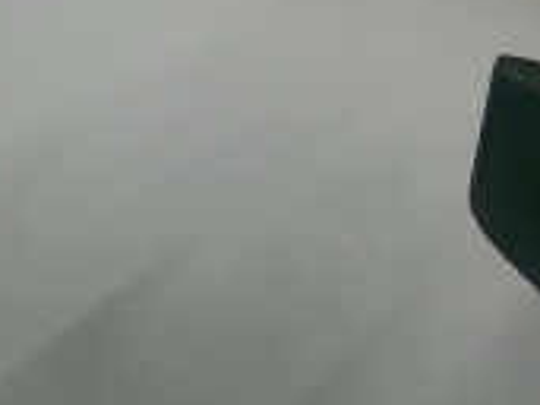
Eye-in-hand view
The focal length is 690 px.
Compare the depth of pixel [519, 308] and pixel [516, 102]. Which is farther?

pixel [519, 308]

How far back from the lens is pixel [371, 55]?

about 169 millimetres

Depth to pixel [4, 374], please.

about 116 millimetres

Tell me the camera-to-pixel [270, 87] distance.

about 159 millimetres

